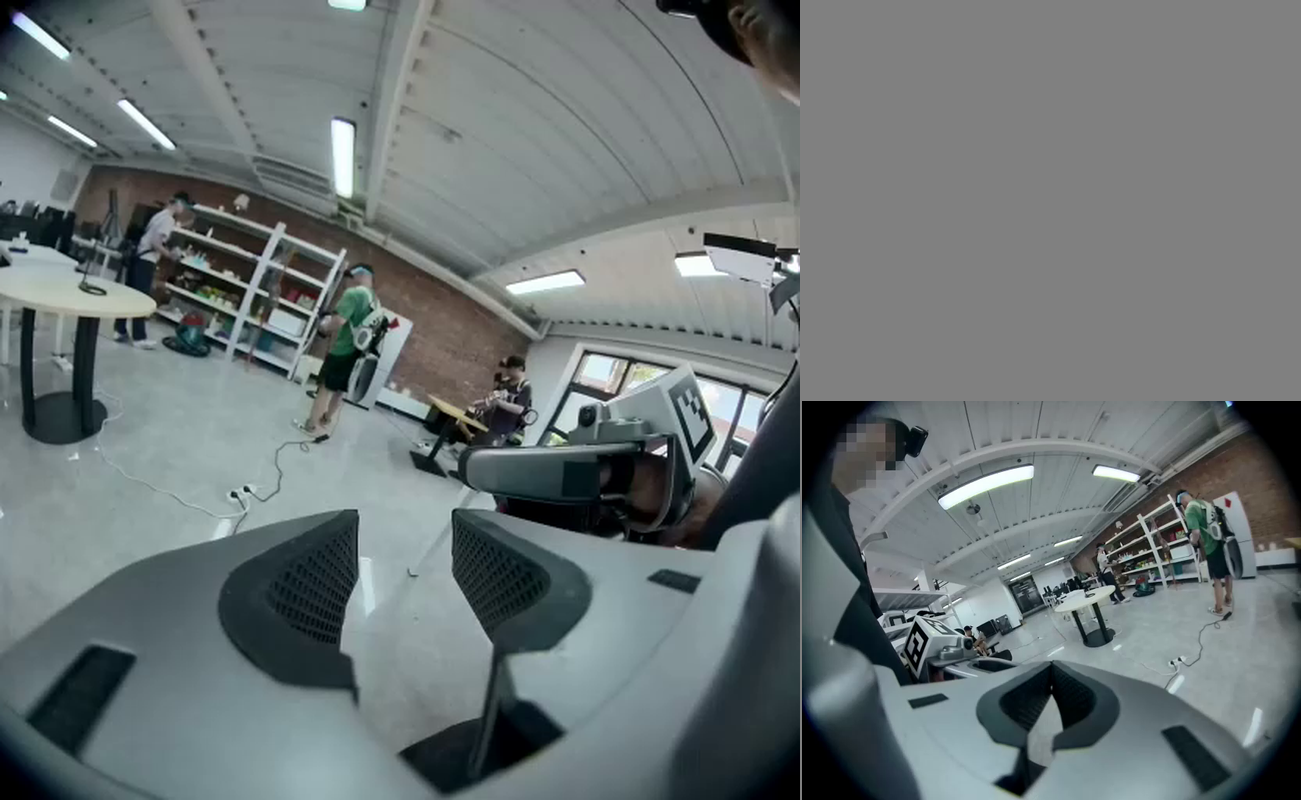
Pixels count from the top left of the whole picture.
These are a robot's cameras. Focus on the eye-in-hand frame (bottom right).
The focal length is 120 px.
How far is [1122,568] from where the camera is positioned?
12.421ft

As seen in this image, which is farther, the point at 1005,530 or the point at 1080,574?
the point at 1080,574

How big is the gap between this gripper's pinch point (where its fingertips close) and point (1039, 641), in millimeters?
2899

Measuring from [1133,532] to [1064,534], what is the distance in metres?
2.479

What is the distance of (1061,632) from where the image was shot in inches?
111.00

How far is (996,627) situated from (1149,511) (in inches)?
283.26

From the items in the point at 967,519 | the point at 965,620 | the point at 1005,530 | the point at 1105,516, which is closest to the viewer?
the point at 967,519

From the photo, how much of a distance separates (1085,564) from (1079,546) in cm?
91.0

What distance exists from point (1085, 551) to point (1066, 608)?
4.857 m

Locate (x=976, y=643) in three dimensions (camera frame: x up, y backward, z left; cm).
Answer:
(-100.3, -257.4, 198.5)

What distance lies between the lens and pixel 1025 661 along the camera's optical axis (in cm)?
208.0

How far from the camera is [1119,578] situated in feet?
13.154

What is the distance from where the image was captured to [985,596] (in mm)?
4681

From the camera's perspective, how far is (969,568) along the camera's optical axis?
3.288 m

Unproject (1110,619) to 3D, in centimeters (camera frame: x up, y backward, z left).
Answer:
(-31.6, -227.2, -113.2)

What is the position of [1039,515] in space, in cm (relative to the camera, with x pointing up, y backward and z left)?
(217.9, -247.6, 39.0)

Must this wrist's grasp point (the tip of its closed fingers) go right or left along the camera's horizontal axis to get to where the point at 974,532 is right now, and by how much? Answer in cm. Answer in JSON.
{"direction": "left", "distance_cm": 169.2}

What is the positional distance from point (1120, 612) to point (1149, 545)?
82.76 inches

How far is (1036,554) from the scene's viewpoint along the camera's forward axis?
4.826 metres

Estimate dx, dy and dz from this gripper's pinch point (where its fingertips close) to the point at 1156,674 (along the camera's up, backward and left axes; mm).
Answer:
(-576, -659, -908)

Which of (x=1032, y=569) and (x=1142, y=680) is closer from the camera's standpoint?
(x=1142, y=680)

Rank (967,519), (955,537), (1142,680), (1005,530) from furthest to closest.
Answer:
(1005,530) > (955,537) > (967,519) > (1142,680)

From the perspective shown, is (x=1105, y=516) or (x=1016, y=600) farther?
(x=1016, y=600)

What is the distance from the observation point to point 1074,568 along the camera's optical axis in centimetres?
573.5

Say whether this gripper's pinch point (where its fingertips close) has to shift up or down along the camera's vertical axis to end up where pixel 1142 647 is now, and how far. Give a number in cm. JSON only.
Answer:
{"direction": "down", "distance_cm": 45.7}

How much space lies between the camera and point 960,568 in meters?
2.961

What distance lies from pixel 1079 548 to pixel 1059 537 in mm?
1501
